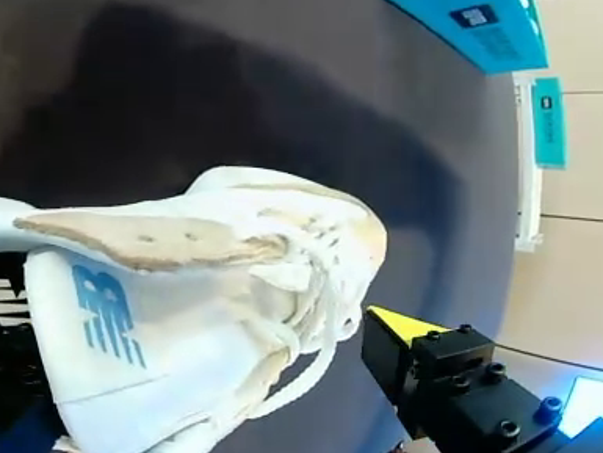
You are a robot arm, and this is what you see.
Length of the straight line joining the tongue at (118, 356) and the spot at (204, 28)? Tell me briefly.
Looks like 18.7 cm.
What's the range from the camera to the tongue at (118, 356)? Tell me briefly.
Estimated at 6.4 cm.
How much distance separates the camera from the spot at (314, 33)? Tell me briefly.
Maybe 22.9 cm.
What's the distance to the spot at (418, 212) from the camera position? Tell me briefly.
Close to 35.9 cm.
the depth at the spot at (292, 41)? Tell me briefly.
Estimated at 21.6 cm.
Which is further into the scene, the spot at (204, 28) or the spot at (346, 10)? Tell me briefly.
The spot at (346, 10) lies farther out.
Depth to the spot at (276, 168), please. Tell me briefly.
Looks like 22.2 cm.
